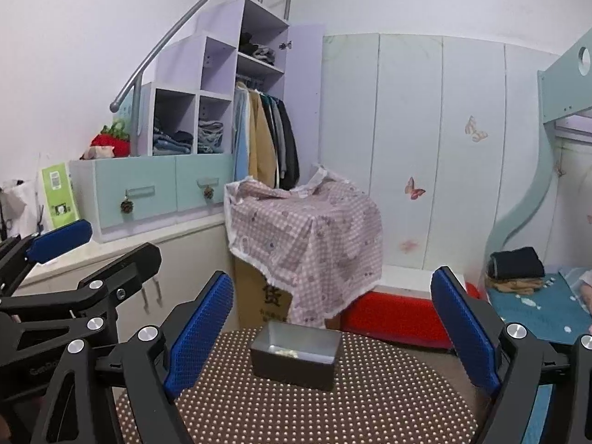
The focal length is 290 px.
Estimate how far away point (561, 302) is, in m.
1.03
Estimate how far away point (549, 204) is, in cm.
133.1
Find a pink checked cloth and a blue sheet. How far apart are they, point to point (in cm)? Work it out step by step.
Pink checked cloth: pixel (314, 238), depth: about 108.4 cm
Blue sheet: pixel (555, 313), depth: about 95.8 cm
Difference in the image plane: about 120.6 cm
Depth difference = 108.4 - 95.8 = 12.6 cm
Distance = sqrt(difference in the image plane^2 + depth difference^2) = sqrt(120.6^2 + 12.6^2) = 121.3 cm
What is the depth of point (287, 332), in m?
0.47
